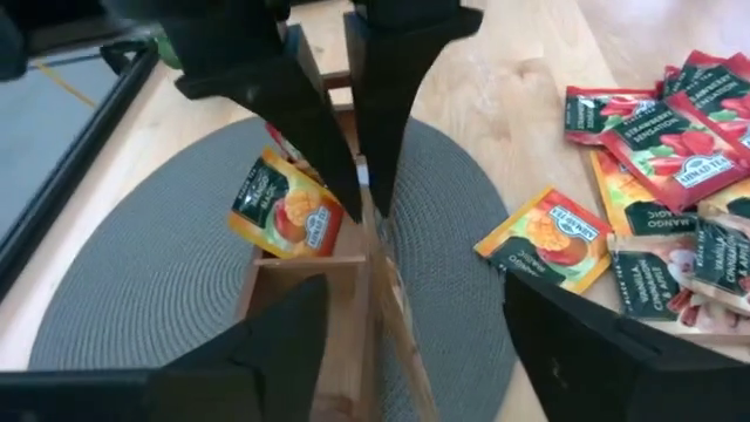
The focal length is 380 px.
[request] How far left/right must the TCP travel to sit in line with the red sachet at pixel <675, 150>? Use centimeters. Tell me briefly.
[reply] Roughly 18.9 cm to the right for the red sachet at pixel <675, 150>.
[request] Quick one: depth of the orange-yellow tea sachet at pixel <547, 244>? Use centimeters. Tell me briefly.
[reply] Somewhere near 24.2 cm.
[request] distance camera the red sachet at pixel <675, 150>
Use centimeters. Tell me briefly.
[reply] I'd say 25.2 cm.
[request] In this picture, the orange-yellow tea sachet at pixel <547, 244> is left of the gripper or right? Tell me briefly.
[reply] For the orange-yellow tea sachet at pixel <547, 244>, it's right.
